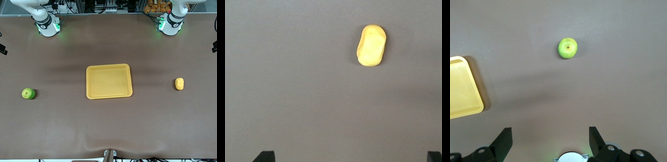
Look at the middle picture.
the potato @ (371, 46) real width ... 57mm
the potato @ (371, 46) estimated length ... 94mm
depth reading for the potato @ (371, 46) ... 564mm
